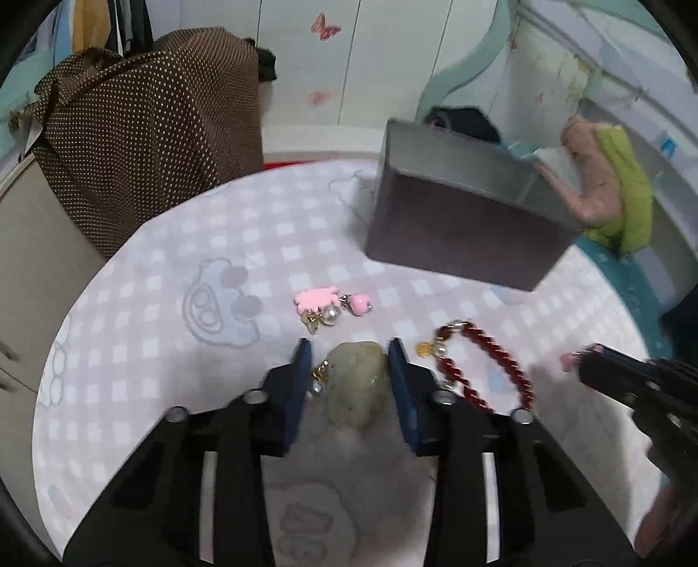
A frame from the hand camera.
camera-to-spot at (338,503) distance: 0.088 m
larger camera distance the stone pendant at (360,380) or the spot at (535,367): The spot at (535,367)
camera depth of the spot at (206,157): 0.415 m
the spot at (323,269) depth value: 0.169 m
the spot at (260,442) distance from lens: 0.061 m
